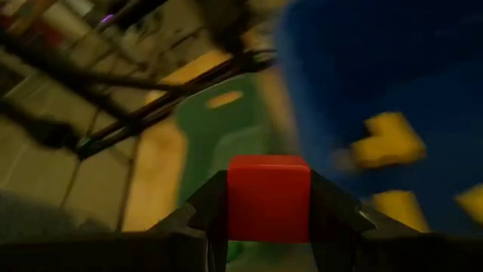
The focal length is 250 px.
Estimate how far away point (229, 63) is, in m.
0.591
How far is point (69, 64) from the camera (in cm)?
53.4
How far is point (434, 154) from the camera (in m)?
0.300
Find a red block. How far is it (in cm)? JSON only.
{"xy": [269, 198], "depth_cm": 8.8}
